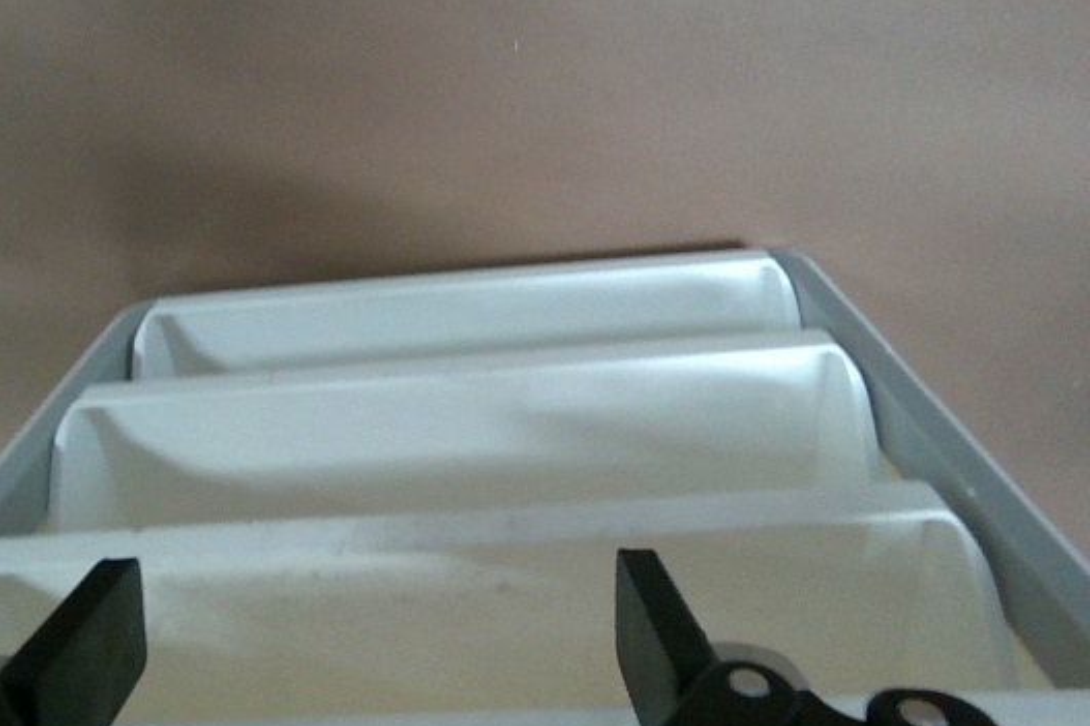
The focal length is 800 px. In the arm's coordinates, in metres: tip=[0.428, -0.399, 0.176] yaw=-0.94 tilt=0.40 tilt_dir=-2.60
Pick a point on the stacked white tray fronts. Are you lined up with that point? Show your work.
Stacked white tray fronts: at (470, 445)
Spot straight below the gripper: (422, 215)
Offset right in the image ≈ 0.019 m
Offset up in the image ≈ -0.042 m
Image right, in the arm's axes = (cos(yaw), sin(yaw)) = (cos(-0.94), sin(-0.94)) = (0.590, -0.808)
Image up, in the arm's axes = (-sin(yaw), cos(yaw)) = (0.808, 0.590)
Move = offset right × image right + offset up × image up = 0.019 × (0.590, -0.808) + (-0.042) × (0.808, 0.590) = (-0.023, -0.040) m
Target = tip + move = (0.428, -0.399) + (-0.023, -0.040) = (0.405, -0.439) m
Distance to move = √((-0.023)² + (-0.040)²) = 0.046 m
Lined up (within 0.02 m)? 0.046 ≥ 0.02, so no
